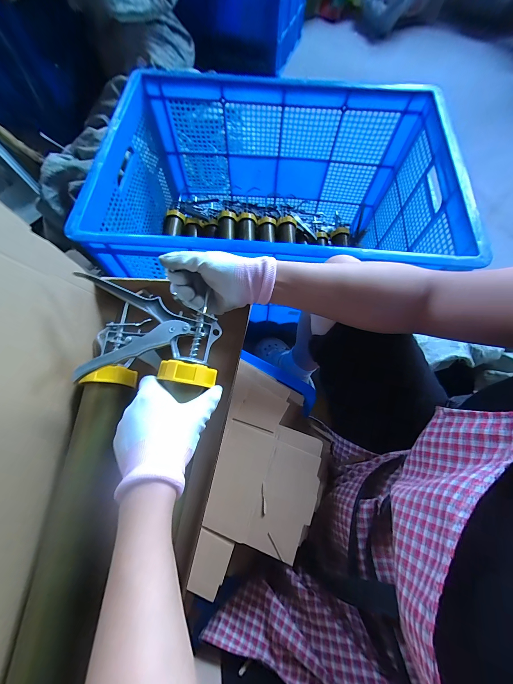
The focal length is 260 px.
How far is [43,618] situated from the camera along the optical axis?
0.249 m

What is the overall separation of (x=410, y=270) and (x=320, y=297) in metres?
0.117

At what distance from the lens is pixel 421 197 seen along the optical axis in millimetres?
683

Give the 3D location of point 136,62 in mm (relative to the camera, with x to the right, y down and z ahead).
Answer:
(-516, -1201, 1109)

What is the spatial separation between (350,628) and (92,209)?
78.8cm

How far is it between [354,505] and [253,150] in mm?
1011

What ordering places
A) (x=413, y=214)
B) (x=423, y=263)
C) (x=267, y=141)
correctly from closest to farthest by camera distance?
(x=423, y=263) < (x=413, y=214) < (x=267, y=141)

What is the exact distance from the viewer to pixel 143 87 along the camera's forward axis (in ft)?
2.276

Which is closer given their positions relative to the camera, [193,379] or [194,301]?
[193,379]

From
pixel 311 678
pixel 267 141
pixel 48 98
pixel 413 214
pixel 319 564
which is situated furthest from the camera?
pixel 48 98

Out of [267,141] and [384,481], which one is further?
[267,141]

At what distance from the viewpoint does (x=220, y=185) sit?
98.3 cm

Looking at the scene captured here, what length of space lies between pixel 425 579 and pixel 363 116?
101.0cm

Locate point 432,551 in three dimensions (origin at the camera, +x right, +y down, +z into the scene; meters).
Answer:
(0.117, 0.139, 0.172)

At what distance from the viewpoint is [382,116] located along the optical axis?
0.735 meters

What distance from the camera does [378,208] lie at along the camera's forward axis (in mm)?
946

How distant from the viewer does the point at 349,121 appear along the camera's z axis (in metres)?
0.769

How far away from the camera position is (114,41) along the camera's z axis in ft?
3.369

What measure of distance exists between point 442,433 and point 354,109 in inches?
35.74

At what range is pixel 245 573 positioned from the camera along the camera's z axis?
0.365m

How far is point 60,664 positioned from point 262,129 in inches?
44.57

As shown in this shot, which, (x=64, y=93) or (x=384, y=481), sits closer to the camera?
(x=384, y=481)

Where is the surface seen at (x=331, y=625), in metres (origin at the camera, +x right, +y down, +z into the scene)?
(0.086, 0.327, 0.298)
